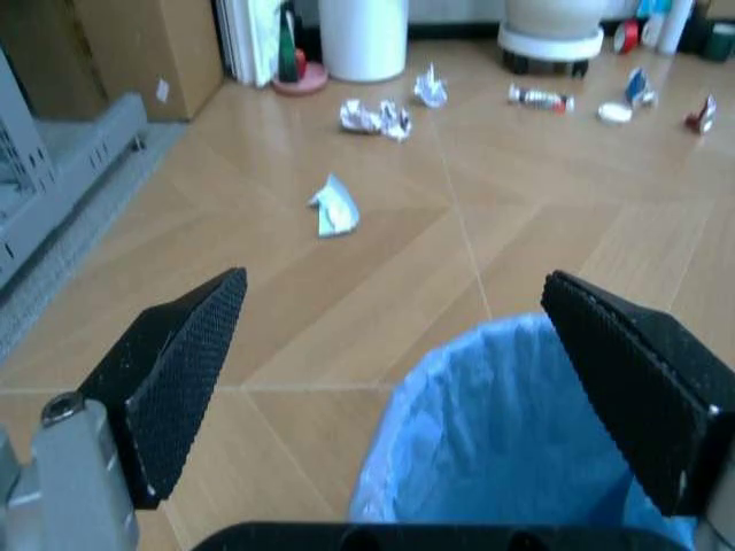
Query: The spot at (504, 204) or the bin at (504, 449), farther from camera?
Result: The spot at (504, 204)
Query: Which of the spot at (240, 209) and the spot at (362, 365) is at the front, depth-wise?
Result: The spot at (362, 365)
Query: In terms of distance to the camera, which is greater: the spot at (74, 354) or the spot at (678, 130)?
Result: The spot at (678, 130)
